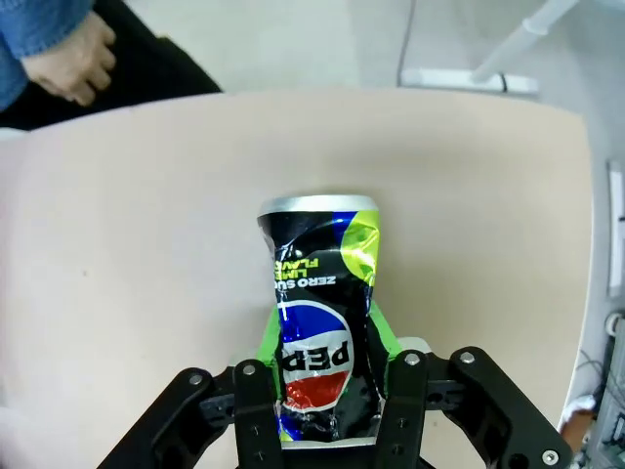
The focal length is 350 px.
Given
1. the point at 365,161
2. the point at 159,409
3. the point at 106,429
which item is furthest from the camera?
the point at 106,429

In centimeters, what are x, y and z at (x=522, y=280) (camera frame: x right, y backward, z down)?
(11.1, -16.5, 2.1)

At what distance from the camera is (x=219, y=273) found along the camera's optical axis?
0.175 m

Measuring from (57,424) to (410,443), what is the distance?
0.268m

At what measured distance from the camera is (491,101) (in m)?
0.159

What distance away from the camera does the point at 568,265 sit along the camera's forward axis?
0.162 meters

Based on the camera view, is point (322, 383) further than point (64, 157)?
No

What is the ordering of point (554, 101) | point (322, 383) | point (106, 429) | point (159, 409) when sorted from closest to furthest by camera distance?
1. point (159, 409)
2. point (322, 383)
3. point (106, 429)
4. point (554, 101)

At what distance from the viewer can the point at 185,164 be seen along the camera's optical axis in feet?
0.562

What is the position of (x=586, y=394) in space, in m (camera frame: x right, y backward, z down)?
(1.076, -1.002, 0.603)

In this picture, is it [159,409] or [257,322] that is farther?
[257,322]

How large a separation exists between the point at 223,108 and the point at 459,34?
1.122 meters

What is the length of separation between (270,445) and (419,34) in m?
1.185

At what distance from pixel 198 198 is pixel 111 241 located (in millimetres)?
60

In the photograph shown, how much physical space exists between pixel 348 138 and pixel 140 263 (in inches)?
5.01

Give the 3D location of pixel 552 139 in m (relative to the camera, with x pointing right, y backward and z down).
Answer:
(0.130, -0.157, -0.055)

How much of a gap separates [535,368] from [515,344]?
0.025m

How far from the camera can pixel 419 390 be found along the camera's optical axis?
0.092 metres

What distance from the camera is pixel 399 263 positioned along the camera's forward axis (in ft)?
0.552

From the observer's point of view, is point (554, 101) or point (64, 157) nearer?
point (64, 157)

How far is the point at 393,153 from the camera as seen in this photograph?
0.538 feet

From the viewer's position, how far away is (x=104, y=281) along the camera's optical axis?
0.180 meters

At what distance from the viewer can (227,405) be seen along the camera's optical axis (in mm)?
104
